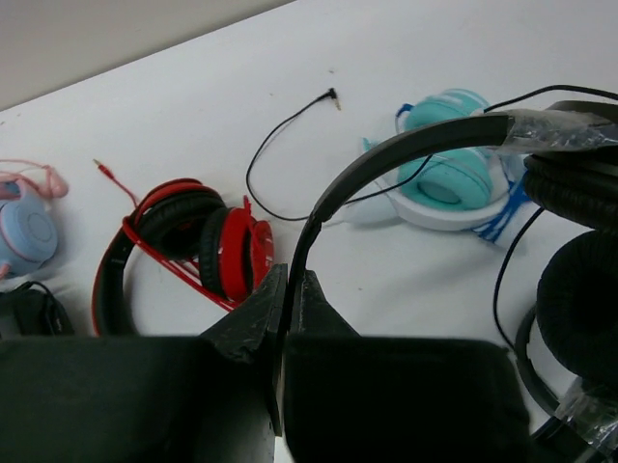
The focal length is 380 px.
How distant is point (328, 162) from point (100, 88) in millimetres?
340

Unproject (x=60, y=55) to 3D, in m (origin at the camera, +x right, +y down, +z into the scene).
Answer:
(-0.324, -0.234, 0.488)

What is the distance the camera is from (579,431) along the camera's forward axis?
0.154m

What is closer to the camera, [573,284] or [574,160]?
[574,160]

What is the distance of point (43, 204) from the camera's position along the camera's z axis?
0.446m

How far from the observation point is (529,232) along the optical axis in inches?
14.66

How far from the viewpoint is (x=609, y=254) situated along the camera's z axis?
0.156 metres

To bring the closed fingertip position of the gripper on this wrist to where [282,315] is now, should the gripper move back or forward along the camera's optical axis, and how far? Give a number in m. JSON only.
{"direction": "back", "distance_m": 0.040}

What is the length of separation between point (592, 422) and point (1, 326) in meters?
0.421

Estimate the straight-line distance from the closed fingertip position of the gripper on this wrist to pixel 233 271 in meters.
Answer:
0.179

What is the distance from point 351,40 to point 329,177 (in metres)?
0.206

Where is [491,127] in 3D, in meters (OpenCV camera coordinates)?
(0.054, -0.032, 0.111)

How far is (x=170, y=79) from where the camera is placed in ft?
1.654

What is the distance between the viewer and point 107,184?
45.5cm

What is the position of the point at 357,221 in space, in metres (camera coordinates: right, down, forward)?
(0.047, -0.013, 0.363)

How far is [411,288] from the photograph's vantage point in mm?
367

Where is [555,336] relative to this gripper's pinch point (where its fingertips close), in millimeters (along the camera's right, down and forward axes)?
(116, 29, 18)

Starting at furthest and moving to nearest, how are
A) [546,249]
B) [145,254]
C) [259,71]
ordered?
[259,71] → [145,254] → [546,249]

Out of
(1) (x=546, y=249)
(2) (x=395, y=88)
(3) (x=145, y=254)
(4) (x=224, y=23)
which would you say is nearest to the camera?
(1) (x=546, y=249)

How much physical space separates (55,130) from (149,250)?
294mm

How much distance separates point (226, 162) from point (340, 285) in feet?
0.654

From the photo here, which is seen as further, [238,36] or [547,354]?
[238,36]

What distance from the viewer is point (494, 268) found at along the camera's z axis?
36.4 cm

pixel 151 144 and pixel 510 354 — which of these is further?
pixel 151 144

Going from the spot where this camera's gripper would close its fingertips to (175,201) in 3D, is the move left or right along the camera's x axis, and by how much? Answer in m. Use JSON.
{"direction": "left", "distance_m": 0.113}

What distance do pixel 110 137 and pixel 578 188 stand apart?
50.8 centimetres

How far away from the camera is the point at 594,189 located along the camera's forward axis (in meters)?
0.117
